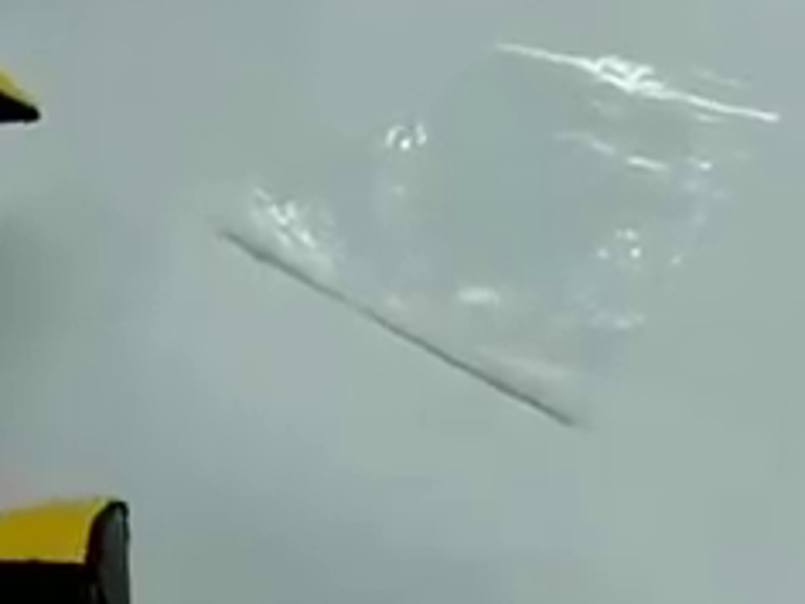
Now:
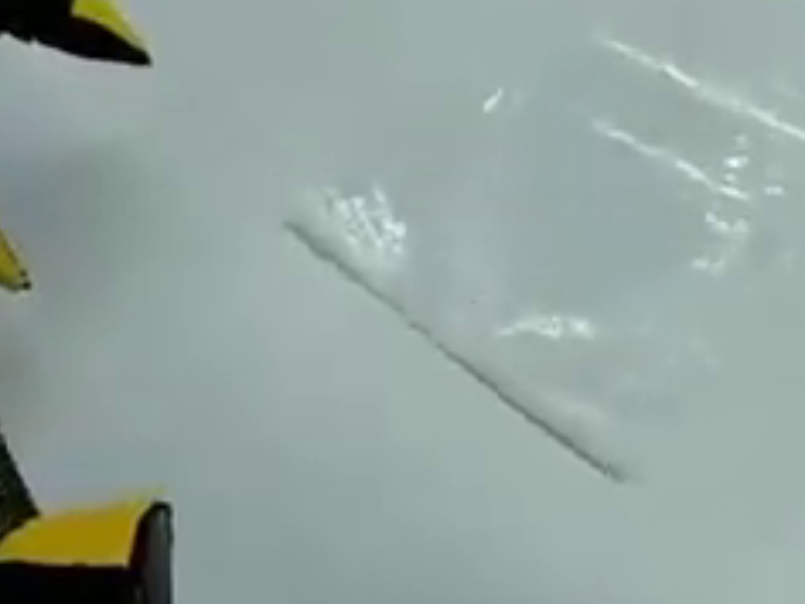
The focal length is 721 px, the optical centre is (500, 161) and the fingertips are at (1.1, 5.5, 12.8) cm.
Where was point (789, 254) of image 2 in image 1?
[716, 213]
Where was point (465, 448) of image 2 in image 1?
[419, 413]
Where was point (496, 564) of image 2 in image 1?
[463, 518]
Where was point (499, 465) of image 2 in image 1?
[455, 425]
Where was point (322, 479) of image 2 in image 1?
[279, 457]
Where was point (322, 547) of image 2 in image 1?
[285, 522]
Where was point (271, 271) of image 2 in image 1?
[207, 276]
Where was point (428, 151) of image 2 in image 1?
[350, 157]
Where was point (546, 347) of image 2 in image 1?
[489, 315]
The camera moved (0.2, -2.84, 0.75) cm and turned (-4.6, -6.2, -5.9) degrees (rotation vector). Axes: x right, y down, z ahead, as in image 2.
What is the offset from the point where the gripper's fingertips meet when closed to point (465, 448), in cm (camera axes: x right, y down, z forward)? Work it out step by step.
Match in image 1: (419, 413)
Lens distortion: large, but it has little effect on this depth
Without the rotation = (419, 413) rotated by (4.6, 6.2, 5.9) degrees = (477, 343)
Parallax in y = 343 − 448 = -105 px
Pixels from centre = 343 − 161 = 182 px
Depth = (focal length × move down − pixels from centre × move ahead) / parallax = (721 × (-2.84) − 182 × 0.75) / (-105) = (-2047.64 − 136.5) / (-105) = -2184.14 / (-105) = 20.8 cm
Right of the camera ≈ -1.1 cm
Down from the camera ≈ 8.8 cm
From the fingertips = (right, down, depth) − fingertips = (-1.1, 8.8, 20.8) − (1.1, 5.5, 12.8) = (-2.2, 3.3, 8.0) cm
Between the fingers? no
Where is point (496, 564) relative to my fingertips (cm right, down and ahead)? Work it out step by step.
Match in image 1: (463, 518)
Lens distortion: too large to triangulate
Depth ≈ 17.5 cm
Right of the camera ≈ -0.1 cm
Down from the camera ≈ 11.0 cm
From the fingertips = (right, down, depth) − fingertips = (-0.1, 11.0, 17.5) − (1.1, 5.5, 12.8) = (-1.2, 5.5, 4.7) cm
Between the fingers? no
